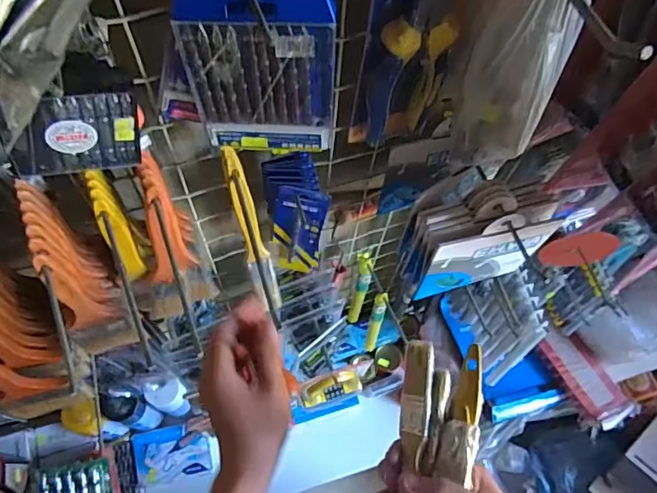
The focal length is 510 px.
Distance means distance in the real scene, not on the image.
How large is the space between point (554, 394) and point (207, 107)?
0.940 metres

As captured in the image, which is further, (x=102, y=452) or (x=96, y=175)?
(x=102, y=452)

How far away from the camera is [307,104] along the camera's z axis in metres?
0.384

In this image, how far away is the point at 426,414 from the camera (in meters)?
0.364

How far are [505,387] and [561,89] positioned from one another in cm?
68.4

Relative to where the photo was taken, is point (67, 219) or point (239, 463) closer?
point (239, 463)

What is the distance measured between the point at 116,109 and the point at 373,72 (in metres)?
0.209

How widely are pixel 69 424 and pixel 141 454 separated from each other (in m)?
0.180

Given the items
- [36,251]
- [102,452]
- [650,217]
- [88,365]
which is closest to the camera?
[36,251]

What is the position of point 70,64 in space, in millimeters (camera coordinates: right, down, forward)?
(-145, -101, 288)

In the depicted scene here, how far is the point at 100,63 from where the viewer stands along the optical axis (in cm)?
30.9

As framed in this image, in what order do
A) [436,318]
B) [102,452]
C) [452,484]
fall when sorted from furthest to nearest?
[436,318] → [102,452] → [452,484]

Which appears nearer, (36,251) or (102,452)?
(36,251)

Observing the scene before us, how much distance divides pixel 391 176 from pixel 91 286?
343 millimetres

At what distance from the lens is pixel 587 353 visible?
1049mm

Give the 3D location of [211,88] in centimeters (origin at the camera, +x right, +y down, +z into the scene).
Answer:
(-8.5, -11.3, 37.3)

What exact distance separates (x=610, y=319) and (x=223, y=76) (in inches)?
36.28

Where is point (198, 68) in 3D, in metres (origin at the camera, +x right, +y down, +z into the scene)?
(-0.090, -0.120, 0.357)

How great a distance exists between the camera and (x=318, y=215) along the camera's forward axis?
51.2cm

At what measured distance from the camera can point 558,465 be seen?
1.118 meters

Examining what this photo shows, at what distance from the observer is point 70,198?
46.8 centimetres

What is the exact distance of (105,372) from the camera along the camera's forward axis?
0.714 metres

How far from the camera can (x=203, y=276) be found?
20.60 inches
